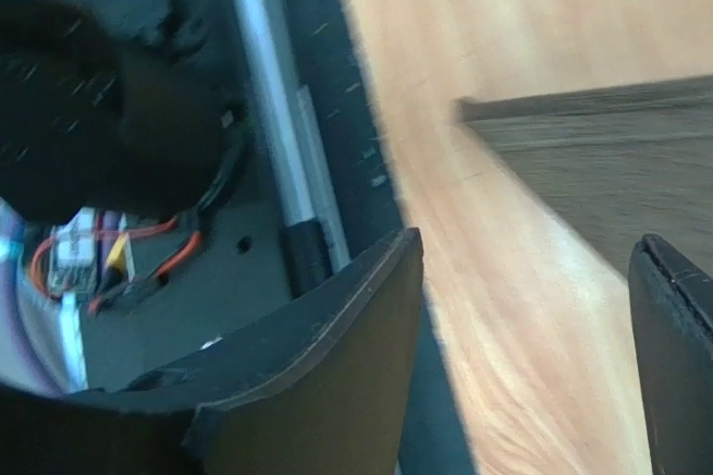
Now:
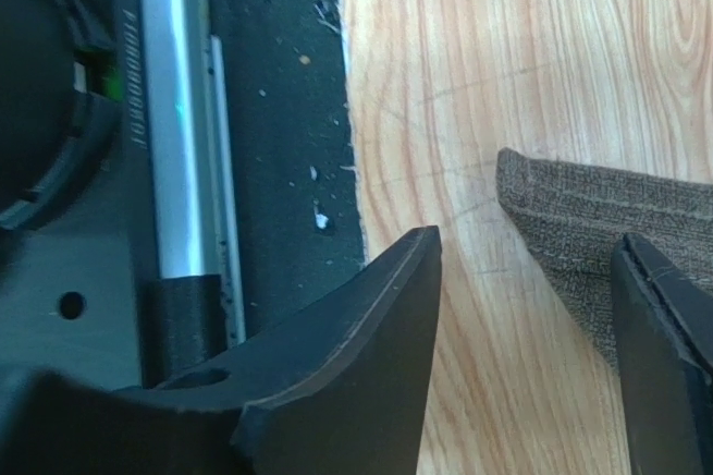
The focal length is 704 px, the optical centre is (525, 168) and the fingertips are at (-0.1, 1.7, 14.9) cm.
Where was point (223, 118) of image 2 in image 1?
[315, 132]
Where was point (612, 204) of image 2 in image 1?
[531, 116]
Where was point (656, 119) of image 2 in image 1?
[553, 59]
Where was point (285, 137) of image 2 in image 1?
[350, 138]
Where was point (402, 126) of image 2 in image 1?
[407, 106]
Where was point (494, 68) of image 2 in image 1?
[451, 56]
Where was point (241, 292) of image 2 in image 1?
[340, 227]
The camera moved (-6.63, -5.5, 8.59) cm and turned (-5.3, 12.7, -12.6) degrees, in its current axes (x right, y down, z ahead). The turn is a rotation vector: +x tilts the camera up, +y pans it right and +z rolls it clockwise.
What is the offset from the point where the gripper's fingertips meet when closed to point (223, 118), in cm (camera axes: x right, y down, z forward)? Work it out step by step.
Match in image 1: (315, 132)
Lens distortion: small
Corrected for the turn = (315, 132) rotated by (5.3, -12.7, 12.6) degrees = (150, -9)
Shift in y = -9 - 118 = -127 px
Pixels from centre = -9 - 168 = -177 px
Depth = (focal length * move down - pixels from centre * move ahead) / shift = (704 * (-5.5) - (-177) * 8.59) / (-127) = (-3872 - (-1520.43)) / (-127) = -2351.57 / (-127) = 18.5 cm
Right of the camera = (x - centre x) * depth / focal length = (223 - 525) * 18.5 / 704 = -7.9 cm
Down from the camera = (y - centre y) * depth / focal length = (118 - 168) * 18.5 / 704 = -1.3 cm
From the fingertips = (right, down, depth) - fingertips = (-7.9, -1.3, 18.5) - (-0.1, 1.7, 14.9) = (-7.8, -3.0, 3.6) cm
Would closing now pinch that exact spot? no
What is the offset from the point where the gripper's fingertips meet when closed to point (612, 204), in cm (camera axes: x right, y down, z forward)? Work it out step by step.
Match in image 1: (531, 116)
Lens distortion: small
Corrected for the turn = (531, 116) rotated by (5.3, -12.7, 12.6) degrees = (392, 33)
Shift in x = 392 - 612 = -220 px
Pixels from centre = 392 - 525 = -133 px
Depth = (focal length * move right - pixels from centre * move ahead) / shift = (704 * (-6.63) - (-133) * 8.59) / (-220) = (-4667.52 - (-1142.47)) / (-220) = -3525.05 / (-220) = 16.0 cm
Right of the camera = (x - centre x) * depth / focal length = (612 - 525) * 16.0 / 704 = 2.0 cm
Down from the camera = (y - centre y) * depth / focal length = (204 - 168) * 16.0 / 704 = 0.8 cm
From the fingertips = (right, down, depth) - fingertips = (2.0, 0.8, 16.0) - (-0.1, 1.7, 14.9) = (2.1, -0.9, 1.1) cm
Would closing now pinch that exact spot? maybe
